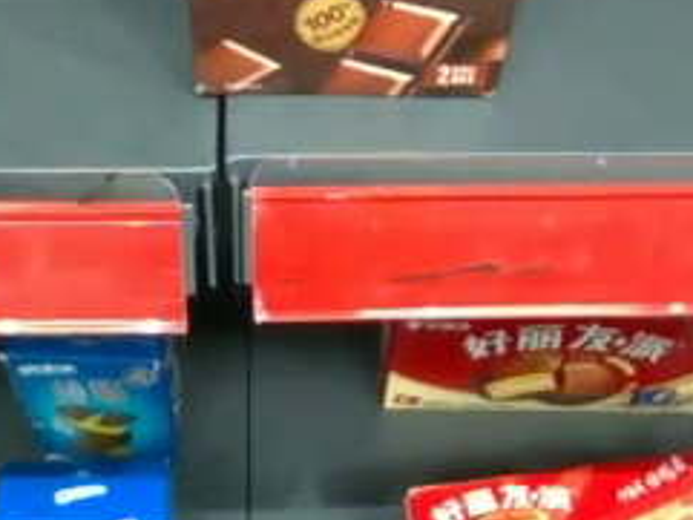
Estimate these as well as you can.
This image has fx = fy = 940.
camera depth of point (99,73): 30.2 centimetres
depth reading for point (173,101): 29.6 centimetres
direct distance point (194,1)–point (383,110): 7.0 centimetres
point (645,101) camera distance: 31.9 centimetres
which farther point (33,406) or point (194,1): Point (33,406)
range point (645,101) to point (265,96): 12.4 centimetres
3D distance between point (33,406) and point (173,101): 33.9 centimetres
sensor-to-point (383,110) distance: 30.6 centimetres
